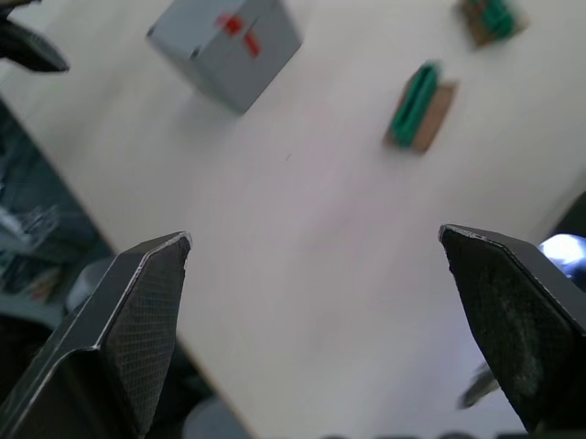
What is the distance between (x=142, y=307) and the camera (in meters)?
0.068

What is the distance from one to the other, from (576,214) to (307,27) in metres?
0.215

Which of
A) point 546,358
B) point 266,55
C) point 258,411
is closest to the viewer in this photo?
point 546,358

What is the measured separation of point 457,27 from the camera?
0.679 ft

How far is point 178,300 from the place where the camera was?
0.091 metres

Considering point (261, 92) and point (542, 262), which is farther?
point (261, 92)

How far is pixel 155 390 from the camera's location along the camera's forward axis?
7.7 cm

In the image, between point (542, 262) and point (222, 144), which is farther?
point (222, 144)

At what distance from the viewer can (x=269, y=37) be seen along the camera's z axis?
0.784 feet

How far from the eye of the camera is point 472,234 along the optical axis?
87 millimetres

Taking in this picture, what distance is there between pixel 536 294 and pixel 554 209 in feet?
0.366

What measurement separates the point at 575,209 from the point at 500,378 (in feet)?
0.362

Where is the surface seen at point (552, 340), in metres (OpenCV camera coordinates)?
(0.044, 0.021, 0.060)

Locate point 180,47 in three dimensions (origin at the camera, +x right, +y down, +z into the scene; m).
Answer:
(-0.068, -0.104, 0.217)

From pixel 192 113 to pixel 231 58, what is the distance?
0.075m

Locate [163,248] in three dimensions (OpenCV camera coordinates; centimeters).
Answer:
(-3.1, 0.7, 8.5)

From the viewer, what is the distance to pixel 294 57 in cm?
26.3

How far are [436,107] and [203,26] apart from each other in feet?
0.475

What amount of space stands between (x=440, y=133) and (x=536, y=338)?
0.145 meters

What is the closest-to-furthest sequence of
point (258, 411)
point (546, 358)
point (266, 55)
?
1. point (546, 358)
2. point (258, 411)
3. point (266, 55)

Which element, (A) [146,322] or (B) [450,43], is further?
(B) [450,43]

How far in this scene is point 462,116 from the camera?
0.609 feet

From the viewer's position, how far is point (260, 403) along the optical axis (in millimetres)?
177
